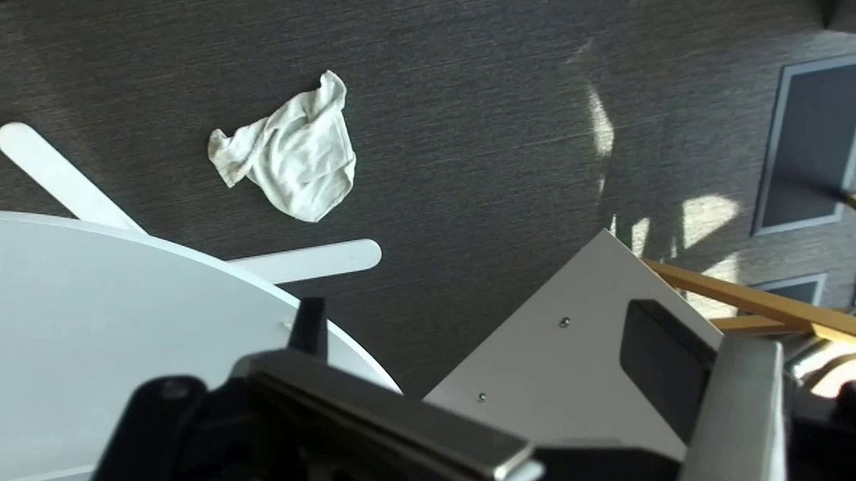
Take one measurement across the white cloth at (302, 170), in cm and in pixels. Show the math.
Physical size ≈ 26.1 cm
Edges: (273, 115), (325, 214)
Apparent size = √((325 - 273)² + (214 - 115)²) = 112 px
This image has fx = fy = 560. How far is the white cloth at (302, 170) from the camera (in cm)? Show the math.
Distance from the camera = focal length · physical size / apparent size = 560 · 26.1 / 112 = 130.5 cm
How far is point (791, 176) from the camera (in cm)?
146.9
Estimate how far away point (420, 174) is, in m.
1.346
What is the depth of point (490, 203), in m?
1.400
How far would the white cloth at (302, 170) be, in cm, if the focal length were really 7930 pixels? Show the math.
Distance from the camera = focal length · physical size / apparent size = 7930 · 26.1 / 112 = 1848.0 cm
